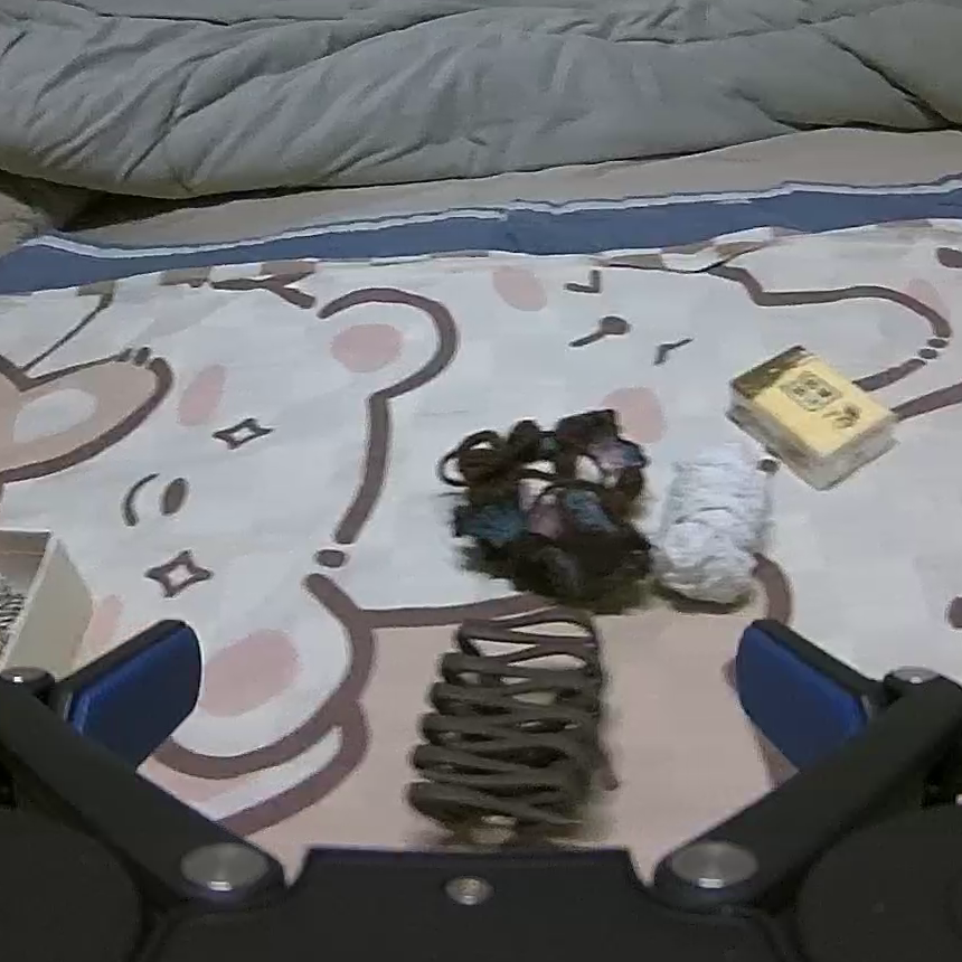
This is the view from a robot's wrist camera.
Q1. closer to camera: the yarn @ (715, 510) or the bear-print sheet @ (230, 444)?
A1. yarn

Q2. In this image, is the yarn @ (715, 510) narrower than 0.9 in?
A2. No.

